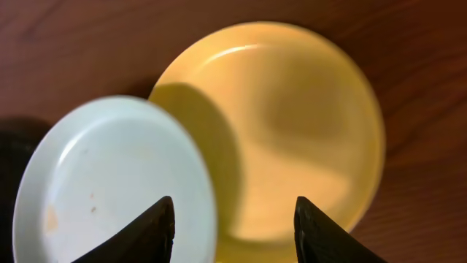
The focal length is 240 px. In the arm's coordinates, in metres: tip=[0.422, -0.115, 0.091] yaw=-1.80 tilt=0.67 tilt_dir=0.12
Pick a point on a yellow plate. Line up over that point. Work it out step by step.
Yellow plate: at (292, 125)
Where the gripper would land: (264, 198)
Gap right in the picture ≈ 0.024 m
Gap up in the picture ≈ 0.059 m
Picture right, in the arm's axes = (cos(yaw), sin(yaw)) = (cos(-1.80), sin(-1.80)) = (-0.227, -0.974)
Picture up, in the arm's axes = (-sin(yaw), cos(yaw)) = (0.974, -0.227)
Move = gap right × picture right + gap up × picture up = 0.024 × (-0.227, -0.974) + 0.059 × (0.974, -0.227) = (0.052, -0.037) m
Target = tip + move = (0.422, -0.115) + (0.052, -0.037) = (0.474, -0.152) m
Distance to move = √(0.052² + (-0.037)²) = 0.064 m
Already lined up (within 0.02 m)? 0.064 ≥ 0.02, so no
